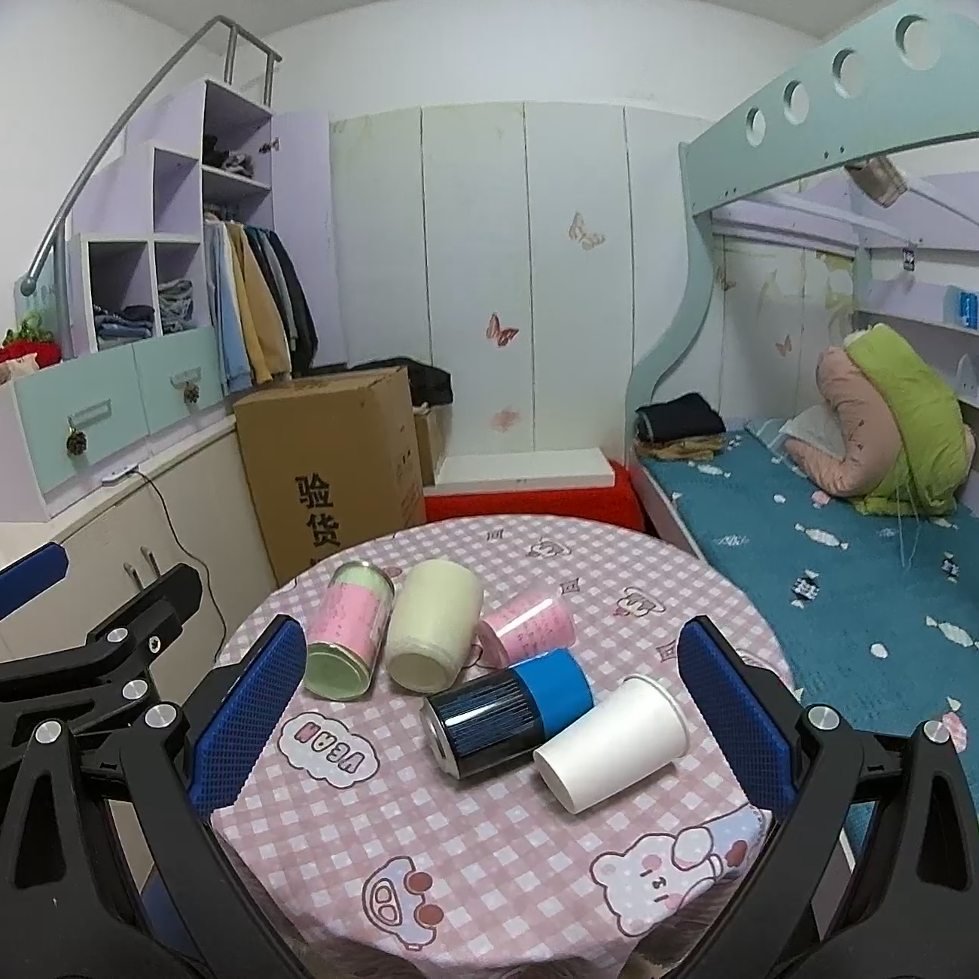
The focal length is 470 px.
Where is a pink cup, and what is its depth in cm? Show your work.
Pixel: (532, 623)
Endpoints: (480, 641), (570, 612)
Span in the image = √((570 − 480)² + (641 − 612)²) = 95 px
Actual span ≈ 8.0 cm
Depth = focal length × actual span / span in the image = 470 × 8.0 / 95 = 39.6 cm
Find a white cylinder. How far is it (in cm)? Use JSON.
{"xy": [436, 613], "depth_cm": 36.9}
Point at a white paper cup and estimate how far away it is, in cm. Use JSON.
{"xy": [637, 729], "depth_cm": 25.0}
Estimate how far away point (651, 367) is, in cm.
171.4
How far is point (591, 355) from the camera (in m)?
1.735
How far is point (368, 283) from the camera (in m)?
1.644
